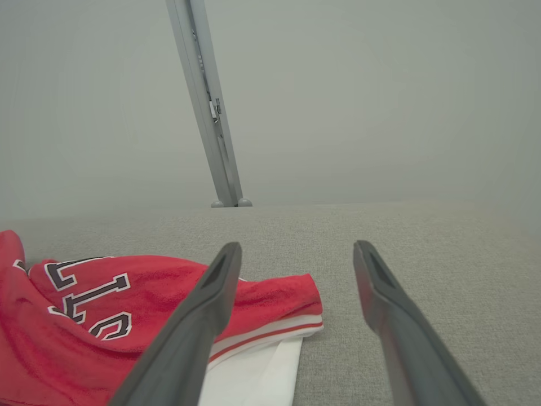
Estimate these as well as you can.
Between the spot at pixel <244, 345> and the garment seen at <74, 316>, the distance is one hundred thirty-seven millimetres.
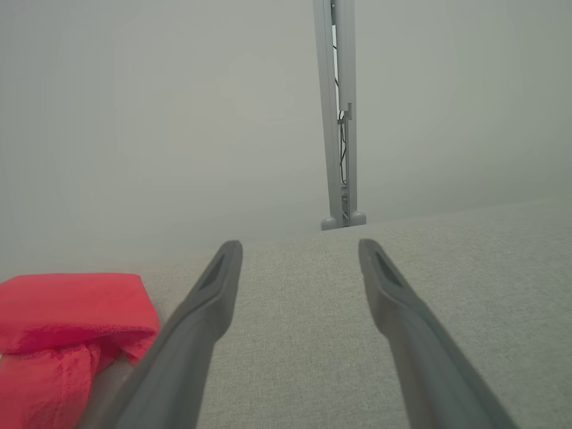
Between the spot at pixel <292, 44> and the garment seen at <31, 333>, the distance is five hundred seventy-four millimetres.
